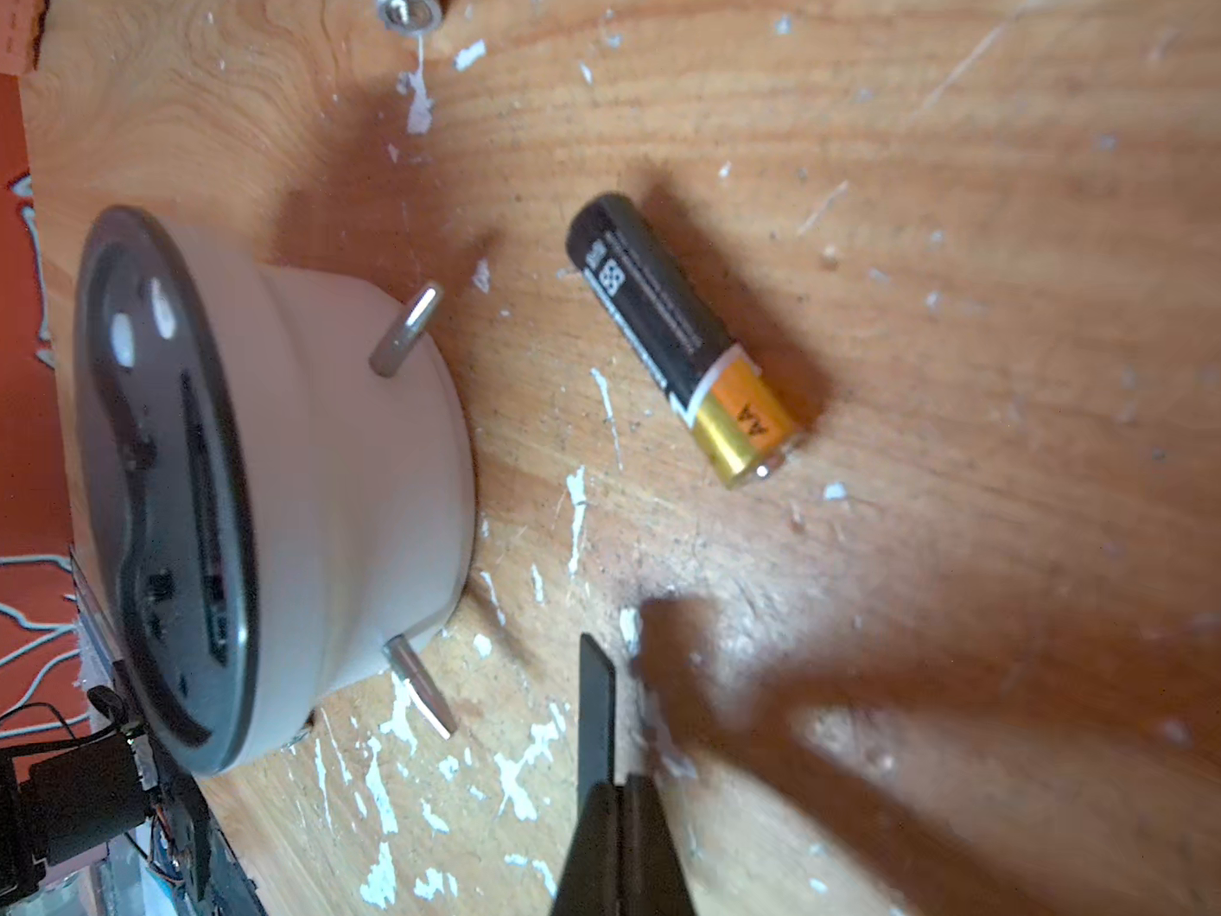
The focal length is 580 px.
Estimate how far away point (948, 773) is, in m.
0.08
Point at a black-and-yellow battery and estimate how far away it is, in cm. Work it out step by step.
Pixel: (701, 366)
Opposite edges: (589, 204), (770, 469)
Span in pixels = sqrt((770 - 589)**2 + (469 - 204)**2) = 321 px
Real span ~ 4.9 cm
Distance = focal length * real span / span in pixels = 580 * 4.9 / 321 = 8.9 cm
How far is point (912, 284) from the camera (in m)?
0.08
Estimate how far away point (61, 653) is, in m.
0.62
